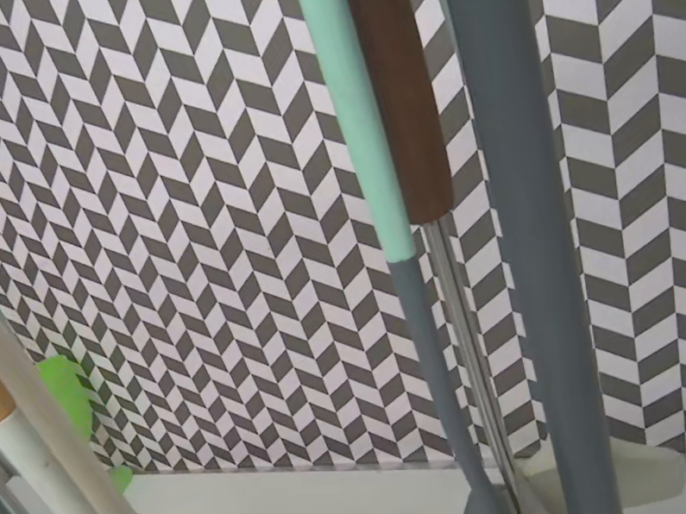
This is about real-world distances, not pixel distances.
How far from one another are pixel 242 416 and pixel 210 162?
0.242 meters

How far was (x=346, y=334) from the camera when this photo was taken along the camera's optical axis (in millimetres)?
492

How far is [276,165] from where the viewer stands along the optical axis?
17.32 inches

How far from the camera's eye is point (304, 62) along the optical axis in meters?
0.409

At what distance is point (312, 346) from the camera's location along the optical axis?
0.503 m

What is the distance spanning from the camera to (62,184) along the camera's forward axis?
0.485m

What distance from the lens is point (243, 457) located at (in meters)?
0.584

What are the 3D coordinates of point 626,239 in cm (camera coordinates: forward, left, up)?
(41.7, -16.5, 0.6)

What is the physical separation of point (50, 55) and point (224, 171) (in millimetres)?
162

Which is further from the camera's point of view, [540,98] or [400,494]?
[400,494]

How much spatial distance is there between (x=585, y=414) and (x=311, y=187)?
28.4 centimetres

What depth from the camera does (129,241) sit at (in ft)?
1.626

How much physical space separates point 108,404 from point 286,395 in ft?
0.728

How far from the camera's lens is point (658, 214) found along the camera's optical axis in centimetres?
40.7

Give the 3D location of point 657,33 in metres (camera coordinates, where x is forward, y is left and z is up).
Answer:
(0.369, -0.153, 0.103)

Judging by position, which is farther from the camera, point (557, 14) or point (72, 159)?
point (72, 159)

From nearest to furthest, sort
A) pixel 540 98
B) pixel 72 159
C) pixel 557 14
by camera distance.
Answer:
pixel 540 98 < pixel 557 14 < pixel 72 159

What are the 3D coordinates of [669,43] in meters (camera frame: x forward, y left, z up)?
(0.371, -0.159, 0.099)

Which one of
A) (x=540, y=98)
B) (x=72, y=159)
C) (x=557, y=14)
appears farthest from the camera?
(x=72, y=159)

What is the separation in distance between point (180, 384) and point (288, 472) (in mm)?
134

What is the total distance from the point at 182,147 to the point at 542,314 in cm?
33.3

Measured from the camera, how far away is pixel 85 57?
1.410 feet

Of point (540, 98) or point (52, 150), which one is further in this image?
point (52, 150)
